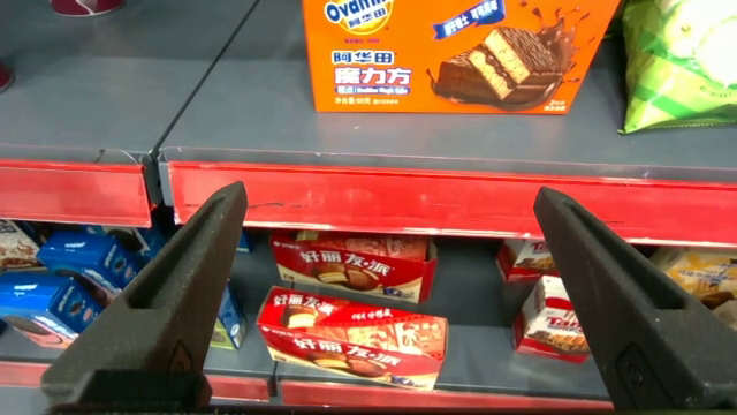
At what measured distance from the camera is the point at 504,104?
10.27 inches

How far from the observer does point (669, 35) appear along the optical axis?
0.237 meters

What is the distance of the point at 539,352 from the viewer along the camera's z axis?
22.13 inches

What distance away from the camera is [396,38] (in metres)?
0.230

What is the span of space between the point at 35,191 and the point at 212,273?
23.7 cm

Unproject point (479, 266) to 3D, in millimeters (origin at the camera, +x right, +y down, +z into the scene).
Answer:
(201, 107, 675)

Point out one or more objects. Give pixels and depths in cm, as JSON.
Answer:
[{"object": "orange box", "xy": [461, 52], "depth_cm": 23.5}, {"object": "red-and-white box", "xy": [553, 316], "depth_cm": 49.6}, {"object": "green bag", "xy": [685, 63], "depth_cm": 23.4}, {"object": "grey shelf", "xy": [230, 117], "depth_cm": 26.6}]

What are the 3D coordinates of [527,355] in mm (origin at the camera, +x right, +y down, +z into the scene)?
(244, 227, 573)

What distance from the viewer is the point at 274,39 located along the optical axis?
35.1 centimetres

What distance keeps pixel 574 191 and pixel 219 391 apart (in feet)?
1.870

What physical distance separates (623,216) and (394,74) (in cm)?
17.1

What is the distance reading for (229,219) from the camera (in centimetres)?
10.5

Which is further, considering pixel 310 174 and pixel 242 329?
pixel 242 329

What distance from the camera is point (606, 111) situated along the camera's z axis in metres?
0.271

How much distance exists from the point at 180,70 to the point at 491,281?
22.11 inches

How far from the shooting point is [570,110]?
10.67 inches

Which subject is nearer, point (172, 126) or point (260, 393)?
point (172, 126)

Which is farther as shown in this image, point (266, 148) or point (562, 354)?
point (562, 354)
